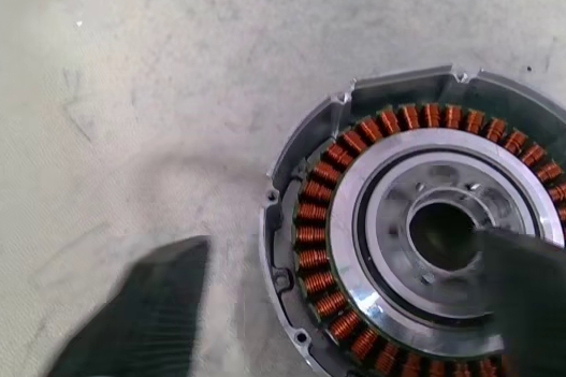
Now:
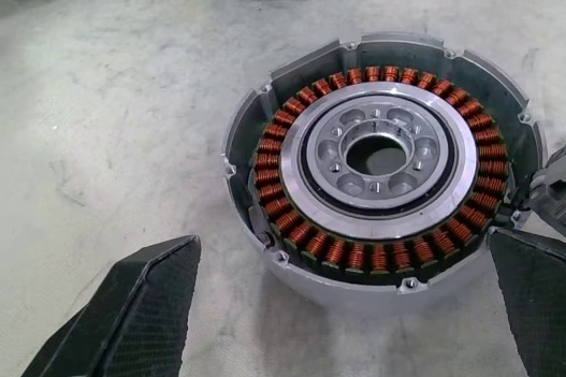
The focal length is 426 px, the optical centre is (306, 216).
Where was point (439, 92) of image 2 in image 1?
[544, 179]
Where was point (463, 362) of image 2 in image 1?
out of view
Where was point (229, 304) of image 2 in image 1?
[223, 325]
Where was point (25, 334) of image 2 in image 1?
out of view
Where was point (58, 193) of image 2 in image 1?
[64, 114]
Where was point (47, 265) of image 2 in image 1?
[31, 202]
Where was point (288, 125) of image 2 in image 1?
[356, 153]
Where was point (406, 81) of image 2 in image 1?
[510, 147]
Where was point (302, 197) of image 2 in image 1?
[347, 253]
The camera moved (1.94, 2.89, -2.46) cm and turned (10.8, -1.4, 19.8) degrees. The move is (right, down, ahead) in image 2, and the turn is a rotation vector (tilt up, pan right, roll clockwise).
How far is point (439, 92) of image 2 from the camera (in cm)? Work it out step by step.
Same point in image 1: (544, 179)
Lens distortion: small
Without the rotation = (544, 179) rotated by (-10.8, 1.4, -19.8) degrees = (541, 178)
Disparity in x = 541 − 439 = 102 px
Pixels from centre = 541 − 306 = 235 px
Depth = (focal length × move right − pixels from centre × move ahead) / disparity = (426 × 1.94 − 235 × (-2.46)) / 102 = (826.44 − (-578.1)) / 102 = 1404.54 / 102 = 13.8 cm
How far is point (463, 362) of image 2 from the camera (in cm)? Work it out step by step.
Same point in image 1: out of view, so can't triangulate
Depth by eye ≈ 11.6 cm
